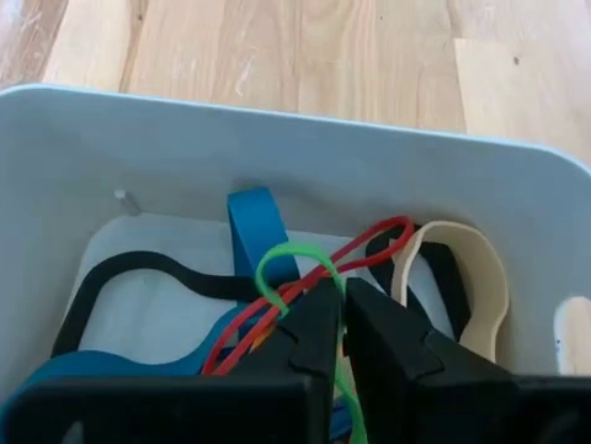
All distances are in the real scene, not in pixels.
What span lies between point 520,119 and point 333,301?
0.192 m

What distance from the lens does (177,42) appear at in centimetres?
22.8

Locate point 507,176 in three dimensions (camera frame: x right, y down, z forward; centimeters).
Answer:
(7.0, -1.5, 12.9)

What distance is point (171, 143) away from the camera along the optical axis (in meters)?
0.137

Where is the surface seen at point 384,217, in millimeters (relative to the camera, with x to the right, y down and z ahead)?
(37, -2, 166)

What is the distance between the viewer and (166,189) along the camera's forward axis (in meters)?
0.165

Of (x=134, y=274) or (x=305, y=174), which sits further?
(x=134, y=274)

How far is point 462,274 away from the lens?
16.5cm

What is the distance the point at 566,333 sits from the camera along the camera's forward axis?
0.178 meters

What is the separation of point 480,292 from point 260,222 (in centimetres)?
9.1

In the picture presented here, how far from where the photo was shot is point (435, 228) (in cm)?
15.6

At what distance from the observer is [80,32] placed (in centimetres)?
22.7

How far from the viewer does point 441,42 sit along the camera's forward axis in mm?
238

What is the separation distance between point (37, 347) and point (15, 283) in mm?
29

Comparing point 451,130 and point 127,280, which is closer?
point 127,280

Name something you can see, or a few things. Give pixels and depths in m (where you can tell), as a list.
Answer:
- green band (288, 267)
- bin (272, 147): 0.133 m
- red band (360, 252)

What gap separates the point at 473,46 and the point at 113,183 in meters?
0.216

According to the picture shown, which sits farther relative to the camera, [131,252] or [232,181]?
[131,252]
